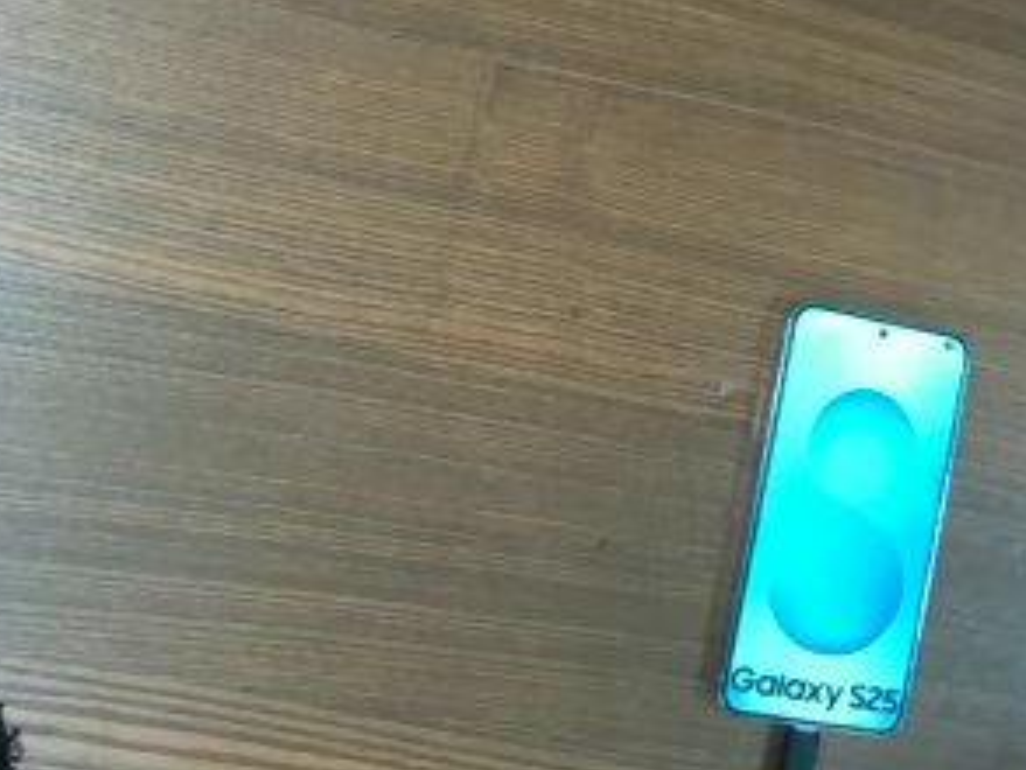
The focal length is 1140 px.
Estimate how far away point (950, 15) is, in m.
0.419
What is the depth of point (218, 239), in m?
0.366
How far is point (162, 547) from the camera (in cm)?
36.2
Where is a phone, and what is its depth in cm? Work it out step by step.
Location: (866, 397)
Endpoints: (810, 727), (881, 320)
Apparent size = sqrt((881 - 810)^2 + (727 - 320)^2) = 413 px
True size ≈ 14.5 cm
Distance = focal length * true size / apparent size = 1140 * 14.5 / 413 = 40.0 cm
